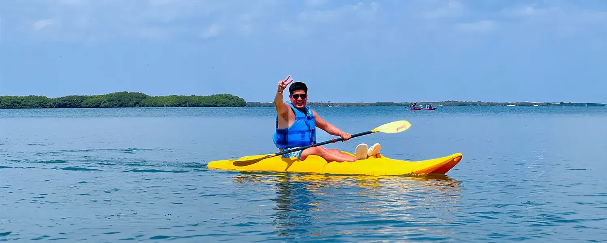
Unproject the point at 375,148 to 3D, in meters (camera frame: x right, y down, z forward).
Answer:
(1.10, 0.41, 9.73)

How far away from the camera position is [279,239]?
18.5 feet

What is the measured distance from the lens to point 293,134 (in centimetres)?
993

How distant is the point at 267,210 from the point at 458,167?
5662 mm

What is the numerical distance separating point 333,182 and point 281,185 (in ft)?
2.48

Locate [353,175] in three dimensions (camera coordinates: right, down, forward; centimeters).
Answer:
(76, 83, 965)

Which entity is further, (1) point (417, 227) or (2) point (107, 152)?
(2) point (107, 152)

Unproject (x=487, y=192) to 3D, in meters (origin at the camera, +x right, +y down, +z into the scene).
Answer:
(2.42, 0.93, 8.38)

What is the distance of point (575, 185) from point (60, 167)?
872cm

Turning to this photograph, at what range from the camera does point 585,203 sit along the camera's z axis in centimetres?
744

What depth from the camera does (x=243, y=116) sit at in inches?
2126

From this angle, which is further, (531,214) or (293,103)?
(293,103)

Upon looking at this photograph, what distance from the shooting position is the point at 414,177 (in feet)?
31.0

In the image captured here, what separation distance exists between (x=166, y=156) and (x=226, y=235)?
29.7ft

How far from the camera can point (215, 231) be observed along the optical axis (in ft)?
19.6

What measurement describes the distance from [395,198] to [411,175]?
2005 mm

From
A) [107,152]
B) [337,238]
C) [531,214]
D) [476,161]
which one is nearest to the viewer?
[337,238]

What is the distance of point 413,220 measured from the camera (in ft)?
20.9

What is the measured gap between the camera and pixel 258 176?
9930 mm

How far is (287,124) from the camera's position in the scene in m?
9.82

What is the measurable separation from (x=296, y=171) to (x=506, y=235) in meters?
4.75

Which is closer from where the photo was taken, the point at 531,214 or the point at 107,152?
the point at 531,214

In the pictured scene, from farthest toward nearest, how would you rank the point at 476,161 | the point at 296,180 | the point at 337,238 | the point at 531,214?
the point at 476,161 > the point at 296,180 > the point at 531,214 > the point at 337,238
